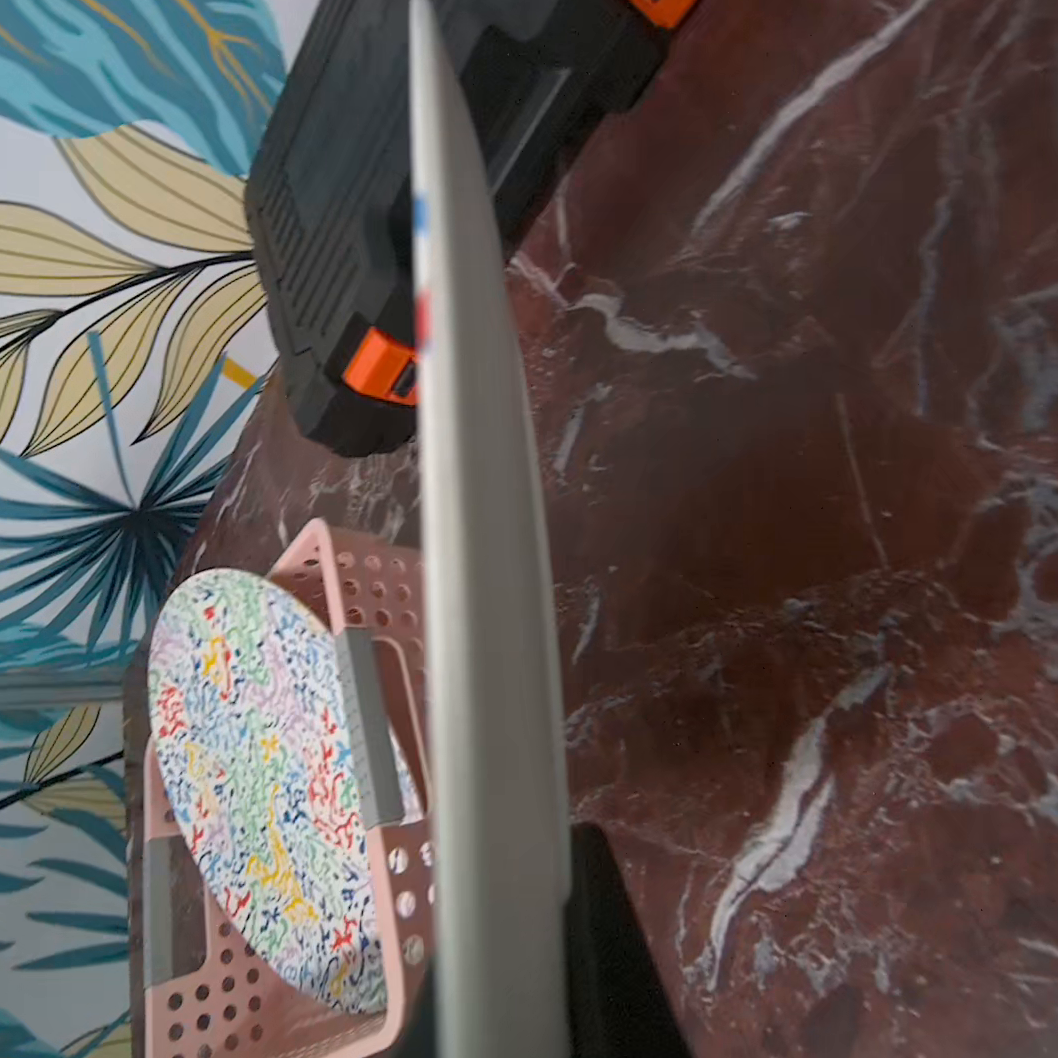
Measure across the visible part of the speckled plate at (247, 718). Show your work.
Actual size ≈ 25.4 cm
Opposite edges: (224, 570), (290, 984)
Size in the image = √((290 - 224)² + (984 - 570)²) = 419 px
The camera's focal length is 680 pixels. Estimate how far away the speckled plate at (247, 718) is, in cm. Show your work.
Distance = focal length × actual size / size in the image = 680 × 25.4 / 419 = 41.2 cm
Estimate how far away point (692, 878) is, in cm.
25.3
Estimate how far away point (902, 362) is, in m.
0.225
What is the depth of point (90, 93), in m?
0.487
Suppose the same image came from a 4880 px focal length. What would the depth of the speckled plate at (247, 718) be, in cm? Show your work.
Distance = focal length × actual size / size in the image = 4880 × 25.4 / 419 = 295.8 cm
